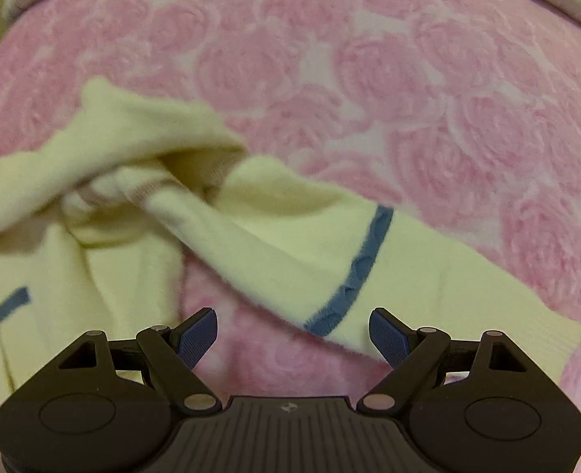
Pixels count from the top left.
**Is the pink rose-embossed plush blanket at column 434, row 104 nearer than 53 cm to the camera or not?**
Yes.

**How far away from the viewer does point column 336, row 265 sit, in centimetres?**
The depth is 18.8 cm.

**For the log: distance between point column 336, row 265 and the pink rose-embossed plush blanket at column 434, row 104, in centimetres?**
The distance is about 19.9 cm.

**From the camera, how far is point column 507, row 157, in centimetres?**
It's roughly 23.8 cm from the lens.

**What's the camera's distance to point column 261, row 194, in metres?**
Approximately 0.196 m.

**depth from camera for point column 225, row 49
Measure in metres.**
0.283 m, roughly.

